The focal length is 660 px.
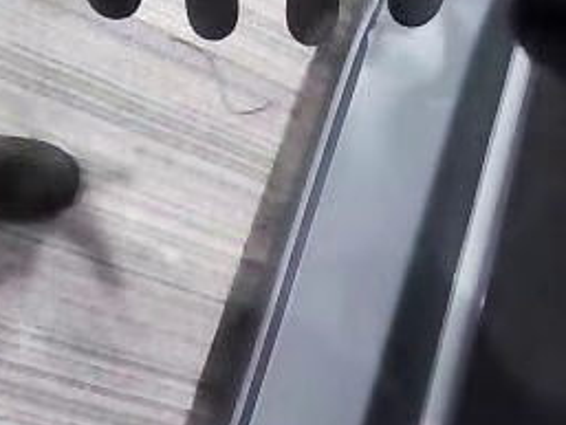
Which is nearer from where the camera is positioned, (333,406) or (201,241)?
(333,406)

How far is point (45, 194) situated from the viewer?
555mm

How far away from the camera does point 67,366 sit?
1.909 ft

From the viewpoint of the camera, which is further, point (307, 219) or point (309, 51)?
point (309, 51)

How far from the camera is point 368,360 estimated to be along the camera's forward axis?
0.526 metres

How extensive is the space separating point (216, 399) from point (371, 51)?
325 millimetres

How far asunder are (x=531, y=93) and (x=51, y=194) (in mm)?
418

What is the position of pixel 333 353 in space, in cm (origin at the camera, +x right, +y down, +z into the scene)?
(3.9, 10.8, 51.7)

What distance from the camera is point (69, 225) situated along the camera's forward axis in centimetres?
58.1

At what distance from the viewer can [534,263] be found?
22.78 inches

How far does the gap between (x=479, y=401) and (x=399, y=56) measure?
29.2cm

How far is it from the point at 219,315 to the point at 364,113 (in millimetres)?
235

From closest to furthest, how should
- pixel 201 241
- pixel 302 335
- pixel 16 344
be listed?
pixel 302 335, pixel 16 344, pixel 201 241

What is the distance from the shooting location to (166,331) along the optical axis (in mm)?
609

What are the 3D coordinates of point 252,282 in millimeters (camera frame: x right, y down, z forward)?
(-28, 66, 632)

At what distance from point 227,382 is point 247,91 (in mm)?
267

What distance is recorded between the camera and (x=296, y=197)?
53.7 cm

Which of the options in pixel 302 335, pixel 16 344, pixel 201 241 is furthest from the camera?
pixel 201 241

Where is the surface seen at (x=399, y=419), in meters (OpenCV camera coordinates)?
(0.093, 0.163, 0.535)

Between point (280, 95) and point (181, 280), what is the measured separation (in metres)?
0.200

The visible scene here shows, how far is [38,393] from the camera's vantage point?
574 millimetres

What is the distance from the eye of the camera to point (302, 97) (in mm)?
654

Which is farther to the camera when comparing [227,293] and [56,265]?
[227,293]
